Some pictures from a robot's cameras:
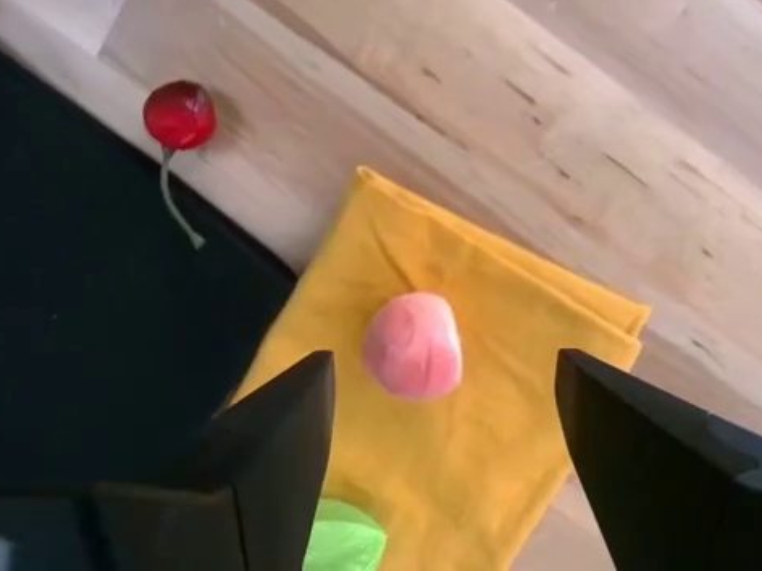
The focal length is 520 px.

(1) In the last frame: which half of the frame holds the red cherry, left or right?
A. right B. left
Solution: B
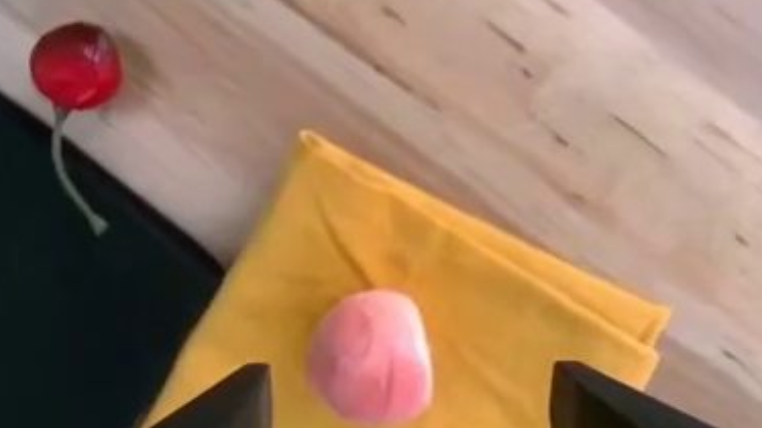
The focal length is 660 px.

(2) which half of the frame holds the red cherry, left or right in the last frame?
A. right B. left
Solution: B
